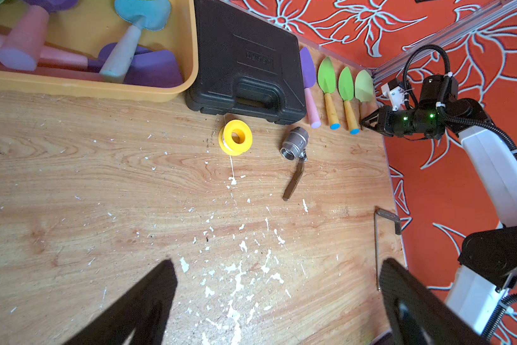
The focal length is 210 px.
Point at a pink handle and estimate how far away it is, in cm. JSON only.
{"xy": [311, 102], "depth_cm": 51.6}
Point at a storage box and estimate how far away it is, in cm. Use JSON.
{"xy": [82, 28], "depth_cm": 30.2}
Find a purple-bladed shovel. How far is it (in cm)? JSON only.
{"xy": [309, 75], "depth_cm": 56.0}
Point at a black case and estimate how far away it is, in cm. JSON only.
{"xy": [248, 81], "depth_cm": 37.7}
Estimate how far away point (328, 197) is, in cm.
51.6
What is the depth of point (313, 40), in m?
0.644
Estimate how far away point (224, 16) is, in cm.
37.6
